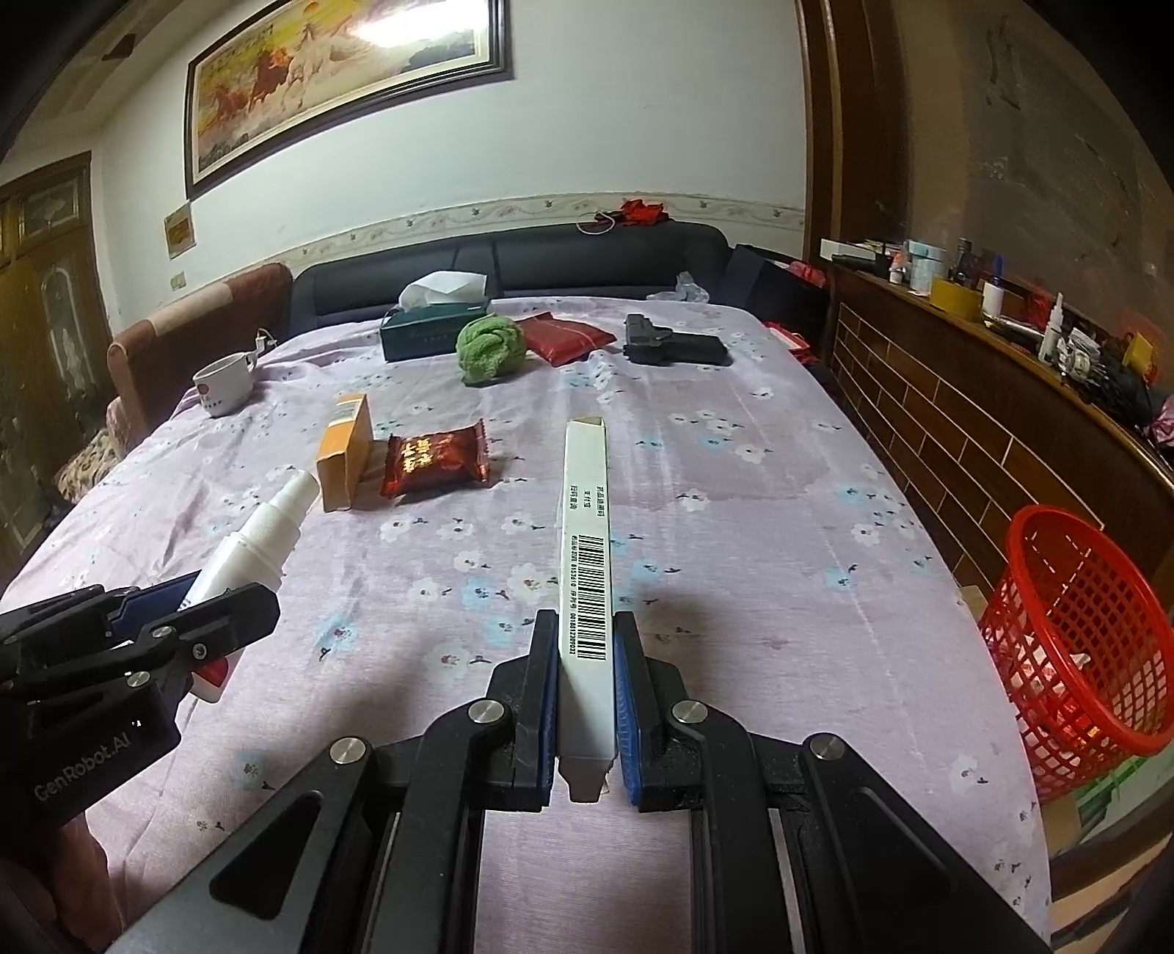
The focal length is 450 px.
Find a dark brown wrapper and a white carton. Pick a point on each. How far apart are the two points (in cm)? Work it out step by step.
Dark brown wrapper: at (425, 461), depth ≈ 28.3 cm
White carton: at (585, 746), depth ≈ 9.1 cm
Offset in the image plane ≈ 13.1 cm
Depth offset = 28.3 − 9.1 = 19.2 cm
Straight-line distance = √(offset in the image plane² + depth offset²) = √(13.1² + 19.2²) = 23.2 cm
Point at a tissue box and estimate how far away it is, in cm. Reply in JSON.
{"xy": [417, 332], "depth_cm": 51.6}
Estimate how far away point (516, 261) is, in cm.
140.1
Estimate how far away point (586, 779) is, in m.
0.090
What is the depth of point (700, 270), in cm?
132.2
